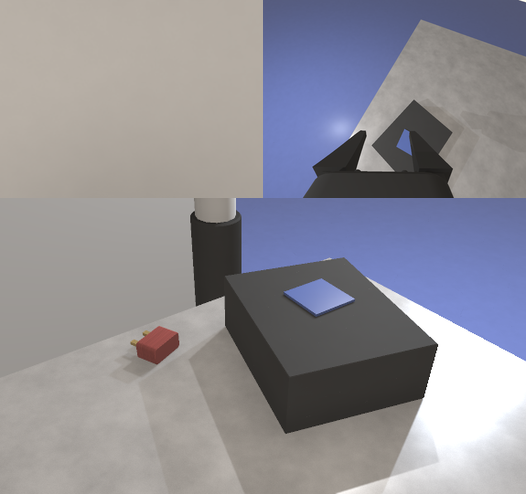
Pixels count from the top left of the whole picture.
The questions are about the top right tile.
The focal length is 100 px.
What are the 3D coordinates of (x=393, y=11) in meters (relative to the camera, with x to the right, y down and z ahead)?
(-0.032, -1.924, 2.107)

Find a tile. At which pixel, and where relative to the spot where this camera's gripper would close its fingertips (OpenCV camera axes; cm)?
[405, 142], offset (4.1, 8.4, 15.8)

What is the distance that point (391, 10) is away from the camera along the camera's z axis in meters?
2.12

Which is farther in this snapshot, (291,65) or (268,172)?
(291,65)

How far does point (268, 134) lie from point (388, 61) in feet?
6.01

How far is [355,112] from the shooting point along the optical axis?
1292 mm

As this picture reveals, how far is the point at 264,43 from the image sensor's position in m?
1.62

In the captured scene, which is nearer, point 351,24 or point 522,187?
point 522,187

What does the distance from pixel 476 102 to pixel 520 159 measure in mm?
242

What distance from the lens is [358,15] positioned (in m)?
2.00

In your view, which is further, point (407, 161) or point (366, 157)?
point (366, 157)

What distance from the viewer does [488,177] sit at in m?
0.33

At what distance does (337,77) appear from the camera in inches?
57.69

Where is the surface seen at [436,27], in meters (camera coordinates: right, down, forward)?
(0.261, -0.447, 0.596)

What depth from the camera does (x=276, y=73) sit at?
1437 millimetres

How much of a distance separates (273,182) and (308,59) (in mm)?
1627

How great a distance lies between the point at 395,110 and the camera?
15.65 inches

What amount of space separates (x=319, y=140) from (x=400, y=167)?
4.316 ft

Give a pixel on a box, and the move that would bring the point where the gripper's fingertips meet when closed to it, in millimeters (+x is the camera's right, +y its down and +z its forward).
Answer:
(408, 123), offset (55, 32, 181)
